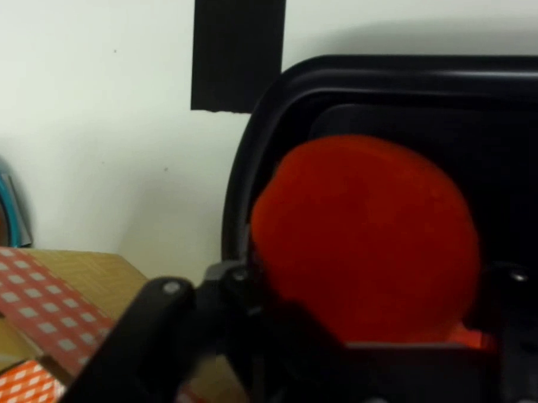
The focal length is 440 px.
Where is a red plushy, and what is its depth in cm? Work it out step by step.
Pixel: (362, 226)
Endpoints: (271, 179), (471, 304)
Size in the image = sqrt((471 - 271)^2 + (304 - 179)^2) = 236 px
Physical size: about 7.4 cm
Depth = focal length * physical size / size in the image = 440 * 7.4 / 236 = 13.8 cm
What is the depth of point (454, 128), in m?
0.167
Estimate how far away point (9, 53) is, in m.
0.277
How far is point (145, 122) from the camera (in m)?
0.239
